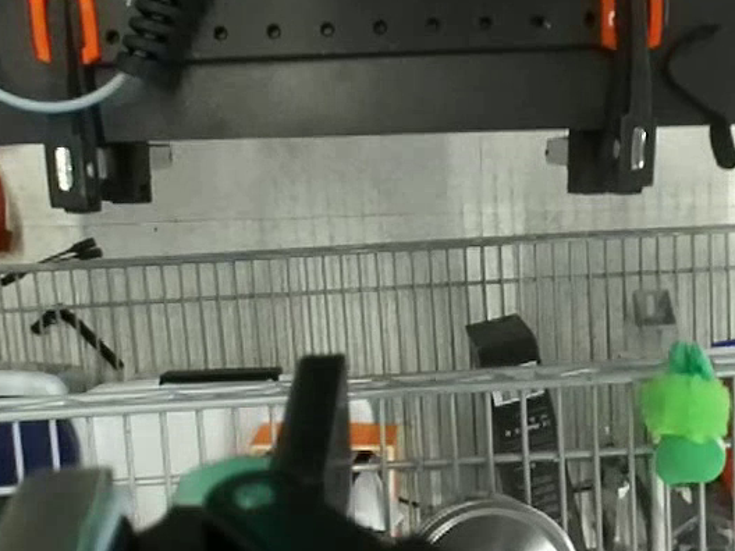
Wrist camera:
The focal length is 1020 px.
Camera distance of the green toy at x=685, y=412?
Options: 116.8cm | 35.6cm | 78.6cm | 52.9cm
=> 52.9cm
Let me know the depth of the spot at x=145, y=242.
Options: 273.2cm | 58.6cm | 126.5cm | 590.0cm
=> 126.5cm
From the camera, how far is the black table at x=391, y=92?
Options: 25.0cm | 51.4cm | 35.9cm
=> 51.4cm
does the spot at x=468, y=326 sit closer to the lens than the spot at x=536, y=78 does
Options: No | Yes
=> No
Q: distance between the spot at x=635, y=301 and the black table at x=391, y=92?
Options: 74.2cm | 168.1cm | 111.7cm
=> 74.2cm
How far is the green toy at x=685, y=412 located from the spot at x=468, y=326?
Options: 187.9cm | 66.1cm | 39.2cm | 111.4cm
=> 66.1cm
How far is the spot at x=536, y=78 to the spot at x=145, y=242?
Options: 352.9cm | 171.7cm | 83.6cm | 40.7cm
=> 83.6cm
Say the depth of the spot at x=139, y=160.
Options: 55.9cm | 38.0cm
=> 55.9cm
